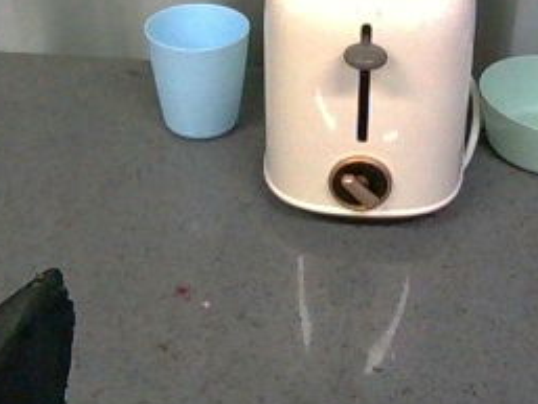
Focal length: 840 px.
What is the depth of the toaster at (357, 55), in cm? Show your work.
Real size: about 12.4 cm
Opposite edges: (264, 55), (472, 55)
Size in the image = 472 - 264 = 208 px
Distance from the camera = focal length * real size / size in the image = 840 * 12.4 / 208 = 50.1 cm
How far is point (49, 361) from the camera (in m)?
0.091
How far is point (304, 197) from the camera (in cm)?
54.1
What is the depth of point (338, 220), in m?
0.565
